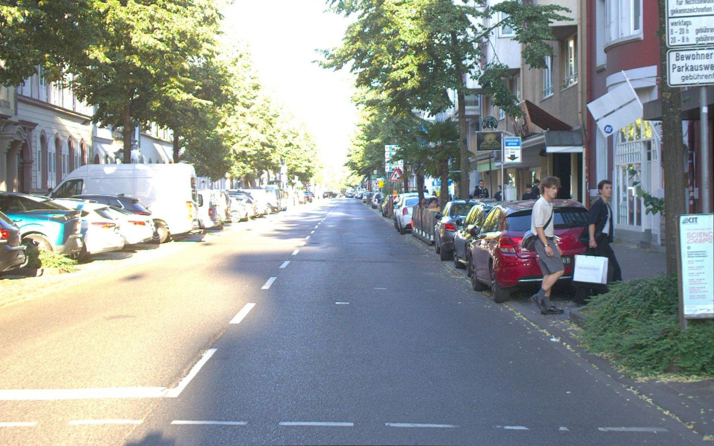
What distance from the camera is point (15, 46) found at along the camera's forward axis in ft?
76.8

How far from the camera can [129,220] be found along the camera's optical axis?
31022 millimetres

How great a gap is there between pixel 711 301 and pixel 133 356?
539 centimetres

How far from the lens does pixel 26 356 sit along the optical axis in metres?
12.4

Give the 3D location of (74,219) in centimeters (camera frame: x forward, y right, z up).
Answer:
(2783, -612, -1)

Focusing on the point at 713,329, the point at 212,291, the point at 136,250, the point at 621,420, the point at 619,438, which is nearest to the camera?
the point at 619,438

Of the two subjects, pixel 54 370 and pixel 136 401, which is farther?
pixel 54 370

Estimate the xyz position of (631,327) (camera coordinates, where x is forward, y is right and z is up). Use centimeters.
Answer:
(1263, 274, -107)

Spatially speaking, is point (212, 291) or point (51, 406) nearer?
point (51, 406)

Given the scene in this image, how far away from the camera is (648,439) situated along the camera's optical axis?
8.37 m

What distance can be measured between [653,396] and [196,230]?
108ft

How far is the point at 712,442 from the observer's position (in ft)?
27.3

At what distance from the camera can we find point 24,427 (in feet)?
27.9

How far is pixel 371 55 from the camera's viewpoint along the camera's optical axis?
116 ft

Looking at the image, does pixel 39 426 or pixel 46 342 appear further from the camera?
pixel 46 342

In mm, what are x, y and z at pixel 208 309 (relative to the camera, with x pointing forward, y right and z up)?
(17545, -2016, -1247)

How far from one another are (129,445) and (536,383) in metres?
4.21

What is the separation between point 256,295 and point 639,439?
11.6 meters

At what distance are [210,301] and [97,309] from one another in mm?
1781

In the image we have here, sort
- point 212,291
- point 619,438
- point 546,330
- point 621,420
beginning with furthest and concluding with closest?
point 212,291 → point 546,330 → point 621,420 → point 619,438

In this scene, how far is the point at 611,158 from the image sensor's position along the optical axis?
36767mm

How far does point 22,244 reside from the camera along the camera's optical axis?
23.0 m

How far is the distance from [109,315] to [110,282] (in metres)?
6.89
